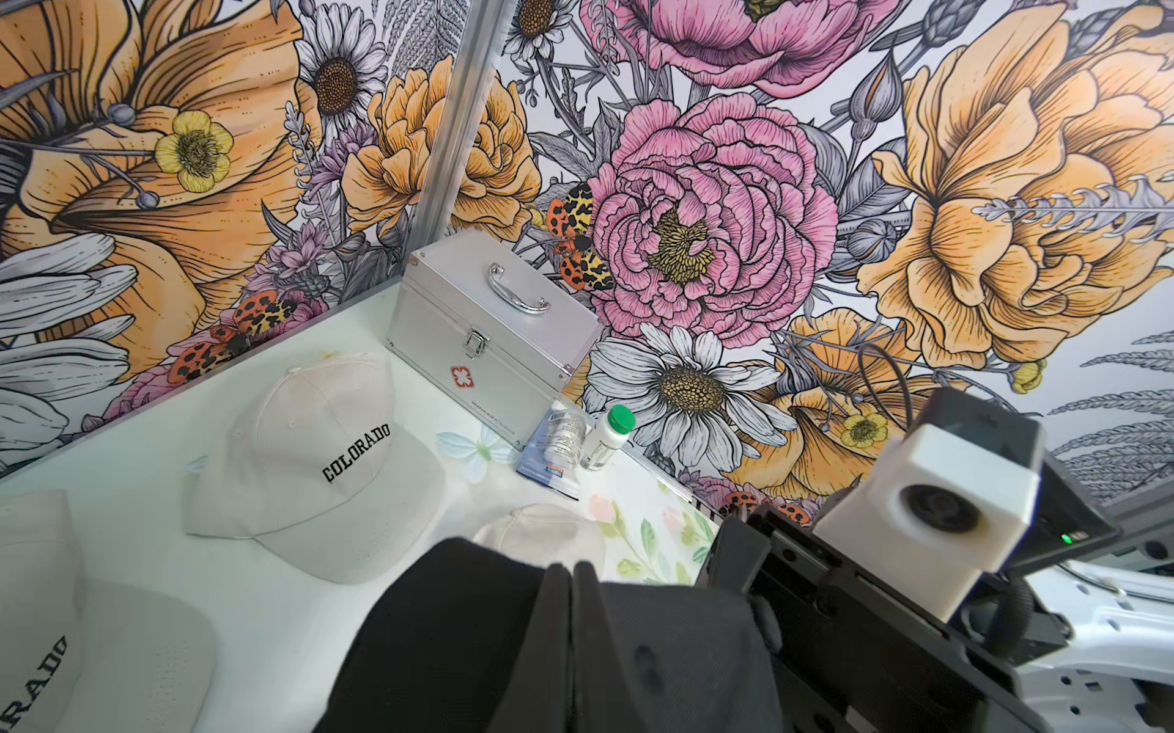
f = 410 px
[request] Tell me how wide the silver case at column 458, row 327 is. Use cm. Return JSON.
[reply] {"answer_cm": 24.9}
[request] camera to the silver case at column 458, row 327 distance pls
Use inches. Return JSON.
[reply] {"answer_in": 21.4}
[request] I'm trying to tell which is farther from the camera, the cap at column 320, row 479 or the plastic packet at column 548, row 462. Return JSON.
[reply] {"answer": "plastic packet"}
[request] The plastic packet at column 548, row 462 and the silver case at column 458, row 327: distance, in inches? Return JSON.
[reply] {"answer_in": 8.6}
